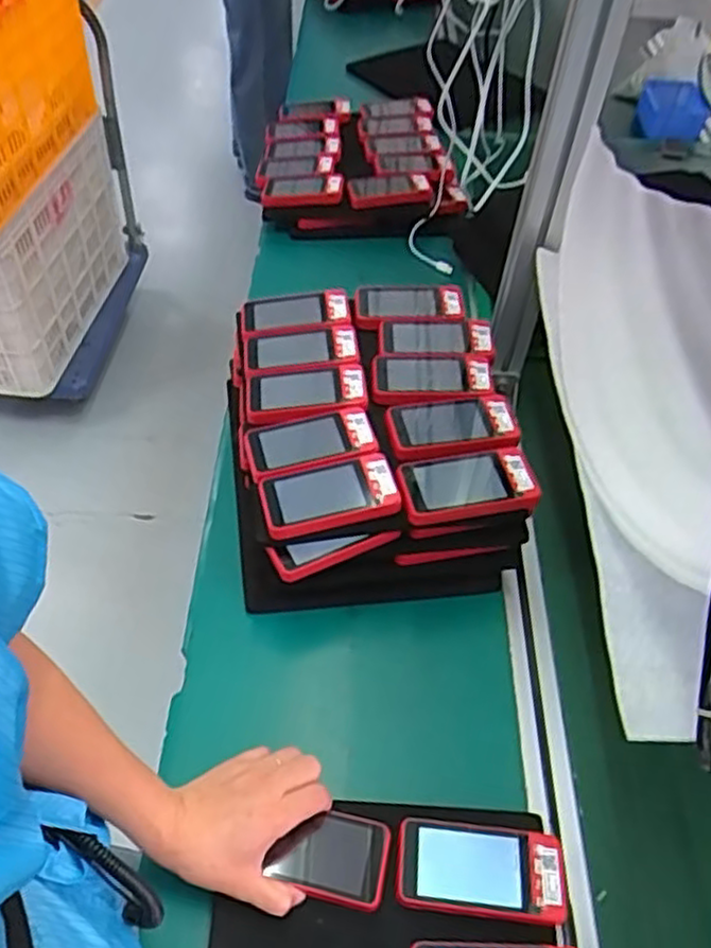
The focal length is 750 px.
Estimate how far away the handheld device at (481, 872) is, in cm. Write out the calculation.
Edge pixels: (397, 863), (566, 883)
True span ≈ 12.6 cm
Span in pixels = sqrt((566 - 397)^2 + (883 - 863)^2) = 170 px
Depth = focal length * true span / span in pixels = 750 * 12.6 / 170 = 55.6 cm
